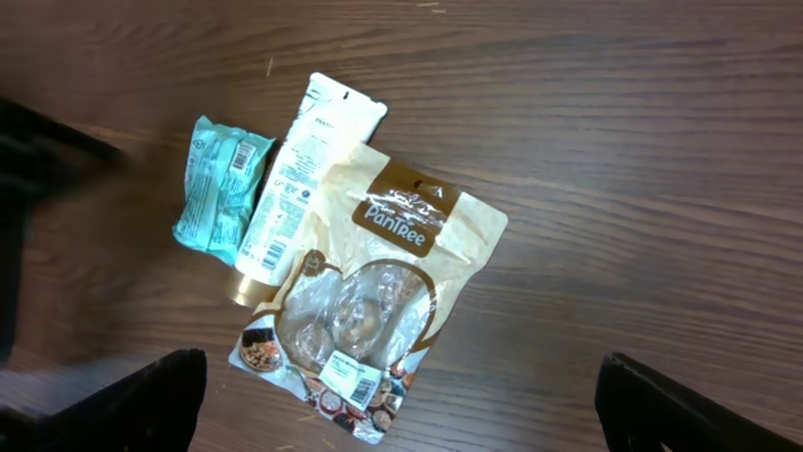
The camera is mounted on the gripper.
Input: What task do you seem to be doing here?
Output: You seem to be picking up or arranging packaged items on a table.
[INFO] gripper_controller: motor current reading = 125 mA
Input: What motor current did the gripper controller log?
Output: The gripper controller logged a motor current of 125 mA.
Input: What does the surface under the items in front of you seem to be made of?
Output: It seems to be made of dark brown wood, or something with a wood-grain finish.
Input: Determine the lateral and vertical displacement of the end effector required to align it with the white barcode label at <348, 374> in the gripper's own frame. (in cm)
Output: Left: 4.3cm, down: 18.4cm
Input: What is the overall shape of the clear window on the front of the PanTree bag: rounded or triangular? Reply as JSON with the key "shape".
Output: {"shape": "rounded"}
